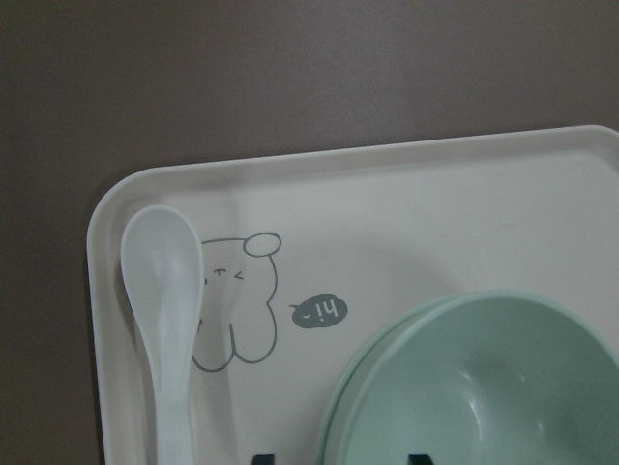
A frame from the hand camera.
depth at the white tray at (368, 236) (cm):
23.7
